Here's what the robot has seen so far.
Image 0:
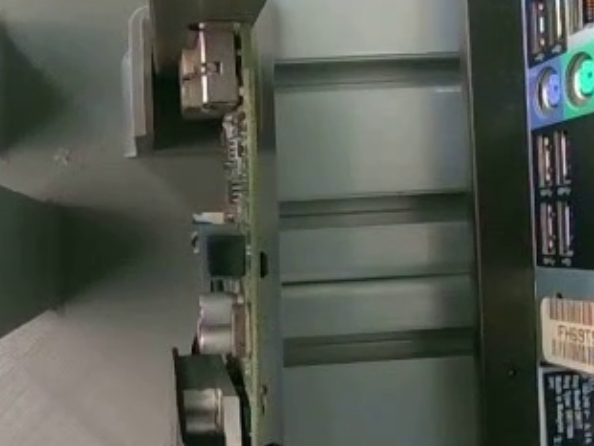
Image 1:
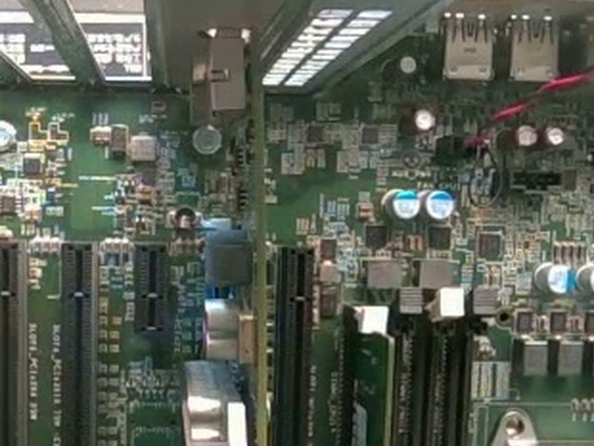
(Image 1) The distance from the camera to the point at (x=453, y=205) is 8.6 inches.
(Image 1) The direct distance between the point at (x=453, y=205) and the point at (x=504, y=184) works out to 0.8 inches.
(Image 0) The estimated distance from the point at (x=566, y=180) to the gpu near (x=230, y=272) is 3.9 inches.
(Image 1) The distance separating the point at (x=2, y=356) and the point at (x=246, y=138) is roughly 3.7 inches.
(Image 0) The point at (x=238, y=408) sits 5.4 inches from the camera.
